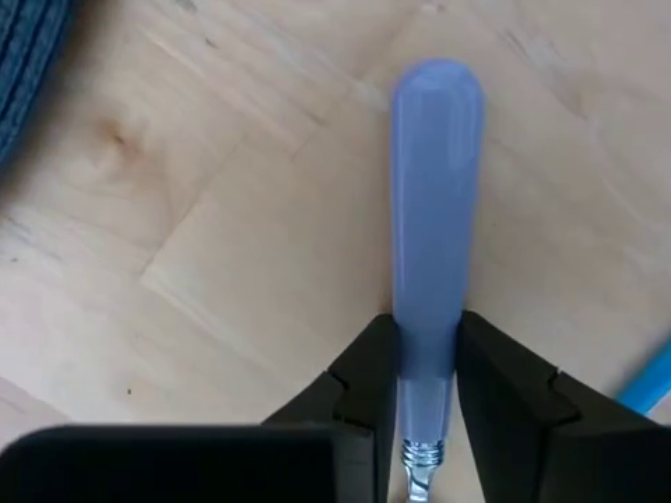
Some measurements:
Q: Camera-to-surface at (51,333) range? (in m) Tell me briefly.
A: The surface at (51,333) appears at a camera distance of 0.097m.
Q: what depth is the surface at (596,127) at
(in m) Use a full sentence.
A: Seen from the camera, the surface at (596,127) lies at a depth of 0.079m.
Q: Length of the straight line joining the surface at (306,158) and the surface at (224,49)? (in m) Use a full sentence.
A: The distance from the surface at (306,158) to the surface at (224,49) is 0.022m.
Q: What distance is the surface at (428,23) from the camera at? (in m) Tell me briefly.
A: The surface at (428,23) appears at a camera distance of 0.074m.
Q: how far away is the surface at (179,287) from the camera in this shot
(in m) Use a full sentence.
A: From the look of it, the surface at (179,287) is 0.093m from the camera.
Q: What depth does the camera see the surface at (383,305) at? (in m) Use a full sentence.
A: The estimated depth of the surface at (383,305) from the camera is 0.093m.
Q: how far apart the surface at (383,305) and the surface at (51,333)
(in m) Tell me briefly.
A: Straight-line distance, the surface at (383,305) to the surface at (51,333): 0.068m.
